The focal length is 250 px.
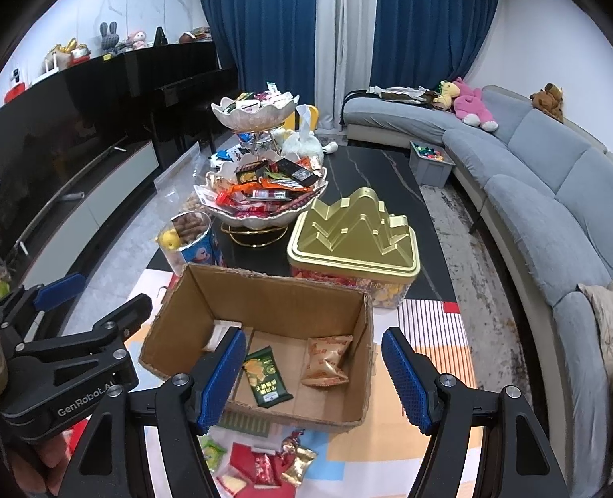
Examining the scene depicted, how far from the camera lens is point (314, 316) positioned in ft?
1.052

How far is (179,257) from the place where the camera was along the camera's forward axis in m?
0.351

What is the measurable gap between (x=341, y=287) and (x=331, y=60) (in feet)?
8.099

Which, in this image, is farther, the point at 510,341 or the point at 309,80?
the point at 309,80

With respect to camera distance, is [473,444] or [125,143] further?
[125,143]

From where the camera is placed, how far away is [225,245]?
0.543 m

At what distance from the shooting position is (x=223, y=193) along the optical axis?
47.9 centimetres

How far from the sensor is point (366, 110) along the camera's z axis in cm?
155.6

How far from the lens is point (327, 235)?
36.6 cm

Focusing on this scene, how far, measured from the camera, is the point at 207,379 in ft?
0.255

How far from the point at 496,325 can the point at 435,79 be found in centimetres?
237.3

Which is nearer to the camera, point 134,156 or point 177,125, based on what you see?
point 134,156

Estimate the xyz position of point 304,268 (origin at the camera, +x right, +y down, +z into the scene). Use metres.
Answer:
(-0.003, 0.030, 0.376)

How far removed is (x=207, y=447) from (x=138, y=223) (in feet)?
4.893

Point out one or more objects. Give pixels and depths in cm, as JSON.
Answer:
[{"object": "desk", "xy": [381, 176], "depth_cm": 76.9}]

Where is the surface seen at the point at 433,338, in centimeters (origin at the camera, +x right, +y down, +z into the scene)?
(22.4, 15.6, 37.4)

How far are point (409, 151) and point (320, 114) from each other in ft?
3.541

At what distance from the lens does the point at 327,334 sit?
34.7cm
